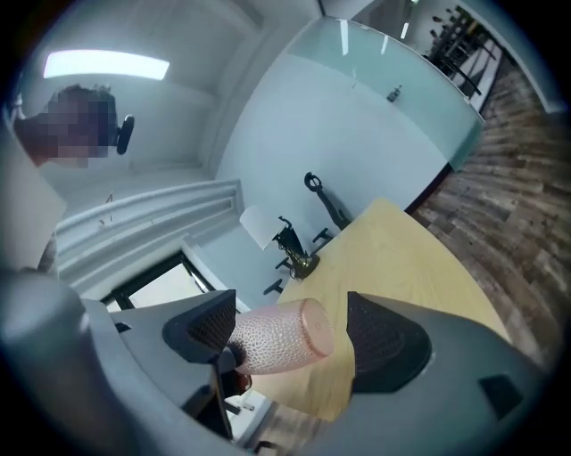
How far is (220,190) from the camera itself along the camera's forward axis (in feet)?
5.757

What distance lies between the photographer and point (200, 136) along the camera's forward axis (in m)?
1.986

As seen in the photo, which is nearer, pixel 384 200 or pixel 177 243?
pixel 384 200

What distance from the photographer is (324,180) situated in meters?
1.447

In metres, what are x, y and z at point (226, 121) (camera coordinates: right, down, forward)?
(-0.950, -1.679, 1.709)

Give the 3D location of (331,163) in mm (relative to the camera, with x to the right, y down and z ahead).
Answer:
(489, -696, 1346)

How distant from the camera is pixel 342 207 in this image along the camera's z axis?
4.852 feet

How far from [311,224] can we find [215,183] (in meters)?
1.336

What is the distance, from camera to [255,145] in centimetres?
160.3

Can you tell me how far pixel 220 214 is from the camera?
1.935m

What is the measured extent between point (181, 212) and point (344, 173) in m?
1.955

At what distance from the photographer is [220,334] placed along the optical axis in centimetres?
6.5

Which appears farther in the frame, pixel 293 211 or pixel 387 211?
pixel 293 211

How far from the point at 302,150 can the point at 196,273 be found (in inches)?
75.57

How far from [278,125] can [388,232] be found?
1702 mm

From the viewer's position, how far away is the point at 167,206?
112.3 centimetres

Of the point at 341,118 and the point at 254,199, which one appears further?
the point at 254,199
